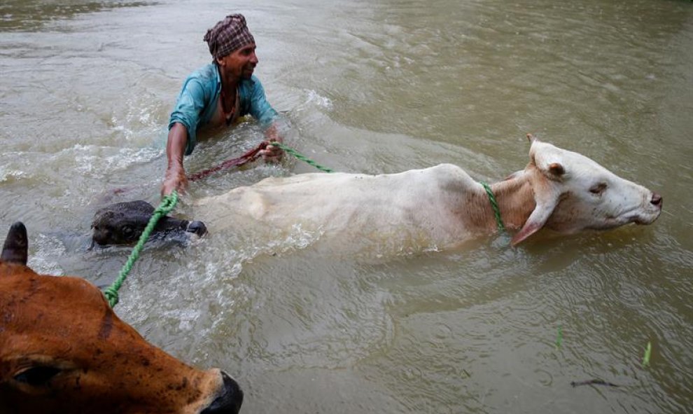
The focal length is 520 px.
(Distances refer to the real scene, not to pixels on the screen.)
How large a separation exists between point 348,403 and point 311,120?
408 cm

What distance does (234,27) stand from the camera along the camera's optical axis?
4602mm

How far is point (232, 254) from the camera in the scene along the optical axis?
11.3 ft

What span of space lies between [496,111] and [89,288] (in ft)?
17.4

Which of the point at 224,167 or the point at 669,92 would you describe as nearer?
the point at 224,167

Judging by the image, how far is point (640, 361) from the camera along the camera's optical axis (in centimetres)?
280

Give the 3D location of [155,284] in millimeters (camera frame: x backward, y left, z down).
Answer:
(-3291, 1219, 490)

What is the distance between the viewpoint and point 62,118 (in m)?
6.11

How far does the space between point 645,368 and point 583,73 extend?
225 inches

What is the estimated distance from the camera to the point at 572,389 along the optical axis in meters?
2.61

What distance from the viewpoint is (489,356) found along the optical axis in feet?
9.24

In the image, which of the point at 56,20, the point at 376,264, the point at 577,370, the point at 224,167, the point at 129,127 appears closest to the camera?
the point at 577,370

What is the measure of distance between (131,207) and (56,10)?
1014 cm

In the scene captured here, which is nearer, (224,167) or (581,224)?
(581,224)

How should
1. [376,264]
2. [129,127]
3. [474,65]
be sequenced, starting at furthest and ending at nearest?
[474,65] → [129,127] → [376,264]

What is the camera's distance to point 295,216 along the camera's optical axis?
350 cm

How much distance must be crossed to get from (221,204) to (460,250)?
173 centimetres

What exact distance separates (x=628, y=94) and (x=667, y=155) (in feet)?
6.08

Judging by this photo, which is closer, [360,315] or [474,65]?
[360,315]

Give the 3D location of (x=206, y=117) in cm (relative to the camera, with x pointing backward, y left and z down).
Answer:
(-503, 136, -87)

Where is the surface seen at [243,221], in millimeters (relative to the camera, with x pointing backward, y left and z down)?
(-3570, 708, 102)

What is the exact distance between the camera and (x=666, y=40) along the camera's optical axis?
8.95 m

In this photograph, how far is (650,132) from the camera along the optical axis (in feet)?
18.3
